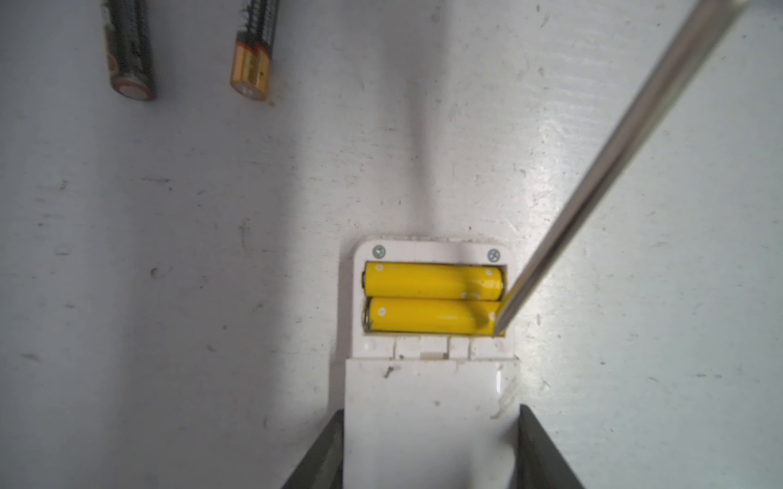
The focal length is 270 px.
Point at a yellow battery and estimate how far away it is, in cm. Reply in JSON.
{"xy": [422, 280], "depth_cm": 8.3}
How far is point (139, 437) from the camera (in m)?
0.092
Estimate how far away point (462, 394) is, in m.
0.081
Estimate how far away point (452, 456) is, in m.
0.081
